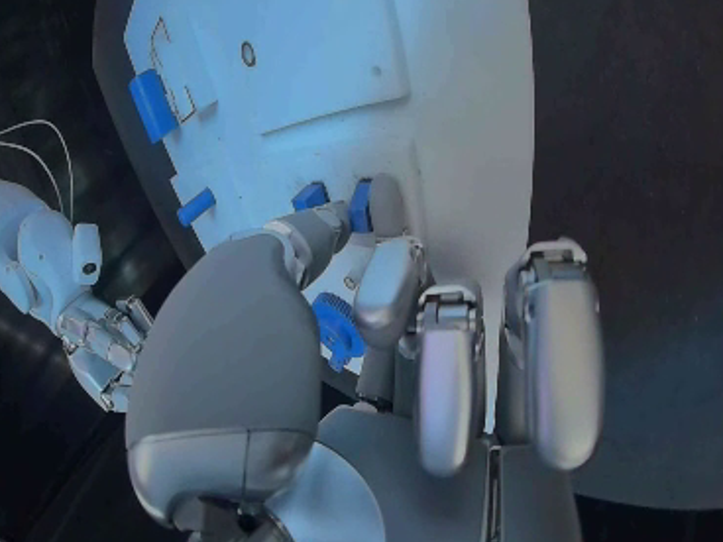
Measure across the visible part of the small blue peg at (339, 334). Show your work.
Real span ≈ 5.9 cm
Opposite edges: (325, 294), (349, 362)
Apparent span = √((349 - 325)² + (362 - 294)²) = 72 px
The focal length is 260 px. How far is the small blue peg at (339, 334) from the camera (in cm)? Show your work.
Depth = focal length · real span / apparent span = 260 · 5.9 / 72 = 21.3 cm
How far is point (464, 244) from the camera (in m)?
0.126
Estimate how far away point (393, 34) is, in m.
0.090
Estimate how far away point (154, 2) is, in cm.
15.4
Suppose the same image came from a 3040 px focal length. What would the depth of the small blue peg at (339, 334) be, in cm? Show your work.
Depth = focal length · real span / apparent span = 3040 · 5.9 / 72 = 249.1 cm
